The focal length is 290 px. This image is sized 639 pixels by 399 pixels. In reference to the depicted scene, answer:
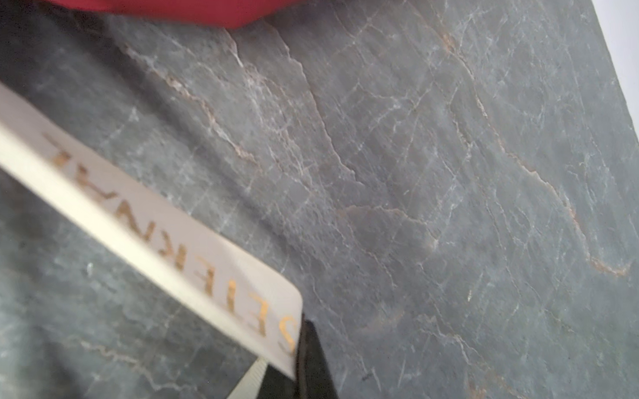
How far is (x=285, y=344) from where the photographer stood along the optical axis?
0.271 feet

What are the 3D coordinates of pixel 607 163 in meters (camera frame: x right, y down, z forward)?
(0.246, -0.031, 0.270)

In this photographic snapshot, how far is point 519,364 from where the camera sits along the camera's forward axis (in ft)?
0.64

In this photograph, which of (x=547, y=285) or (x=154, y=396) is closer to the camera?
(x=154, y=396)

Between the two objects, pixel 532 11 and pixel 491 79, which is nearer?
pixel 491 79

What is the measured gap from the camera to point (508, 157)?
7.64 inches

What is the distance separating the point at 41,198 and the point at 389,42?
0.15 metres

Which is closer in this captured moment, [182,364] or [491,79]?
[182,364]

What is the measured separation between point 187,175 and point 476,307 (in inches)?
6.53

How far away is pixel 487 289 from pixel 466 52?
13.0 centimetres

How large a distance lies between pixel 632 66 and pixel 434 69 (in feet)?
0.90

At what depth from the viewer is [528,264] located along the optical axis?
20.3 centimetres

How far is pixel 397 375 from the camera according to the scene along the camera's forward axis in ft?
0.47

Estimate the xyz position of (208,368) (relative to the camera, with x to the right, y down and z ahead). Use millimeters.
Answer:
(-38, 53, 101)

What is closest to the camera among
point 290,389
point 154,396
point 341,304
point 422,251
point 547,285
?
point 290,389

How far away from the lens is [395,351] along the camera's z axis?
0.14m

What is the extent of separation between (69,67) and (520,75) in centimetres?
24.9

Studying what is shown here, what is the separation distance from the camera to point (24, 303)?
2.97 inches

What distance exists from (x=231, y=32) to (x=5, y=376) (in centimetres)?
11.8

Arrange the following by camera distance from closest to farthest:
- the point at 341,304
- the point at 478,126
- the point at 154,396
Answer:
the point at 154,396 < the point at 341,304 < the point at 478,126

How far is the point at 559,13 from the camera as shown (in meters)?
0.23

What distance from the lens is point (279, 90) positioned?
11.3 centimetres

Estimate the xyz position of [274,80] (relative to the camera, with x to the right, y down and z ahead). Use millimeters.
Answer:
(-19, -45, 112)
